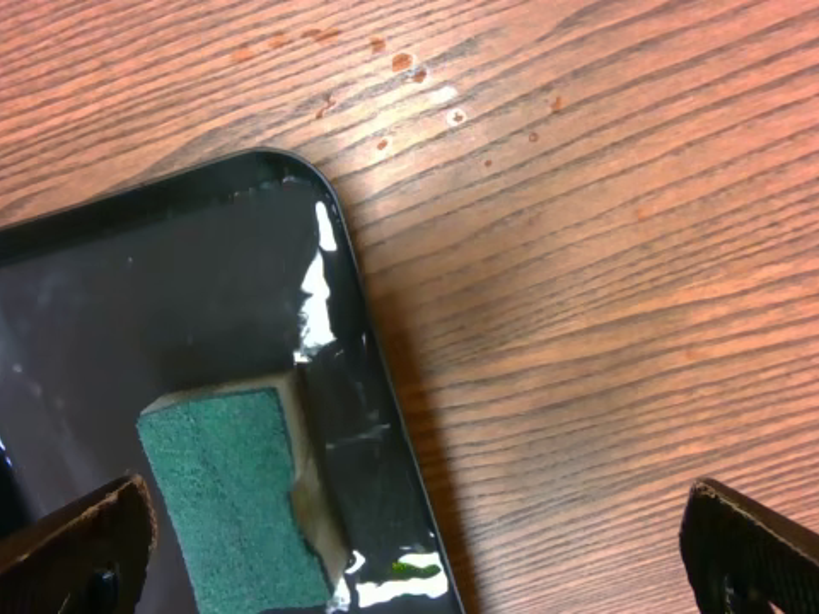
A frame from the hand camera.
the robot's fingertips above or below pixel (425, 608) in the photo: above
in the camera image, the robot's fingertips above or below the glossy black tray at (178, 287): below
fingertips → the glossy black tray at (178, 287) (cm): 16.4
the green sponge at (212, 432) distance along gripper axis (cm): 9.3
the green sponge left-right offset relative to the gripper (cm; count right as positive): -7.5
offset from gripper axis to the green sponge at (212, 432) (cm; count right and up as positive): (-7.5, -5.6)
